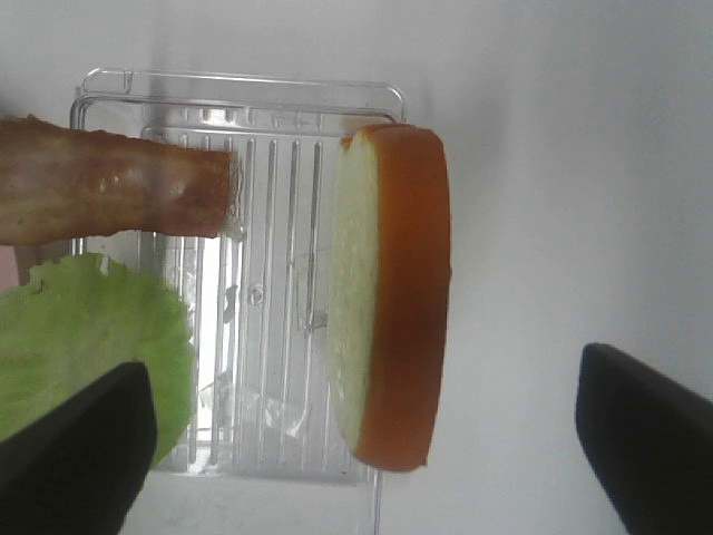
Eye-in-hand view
1. to line up with the lettuce leaf, should the gripper go left or right?
left
2. In the camera view, which horizontal direction from the bacon is the gripper in?
right
3. Does a 7 inches forward stroke of the gripper carry the fingertips past the bacon?
yes
